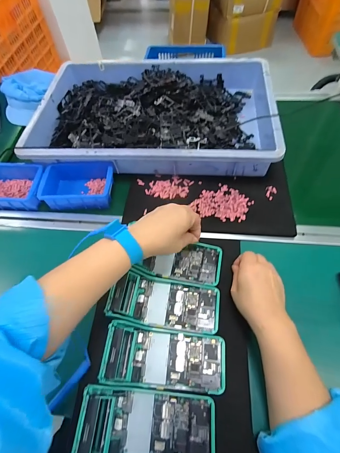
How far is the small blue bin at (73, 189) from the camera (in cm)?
55.3
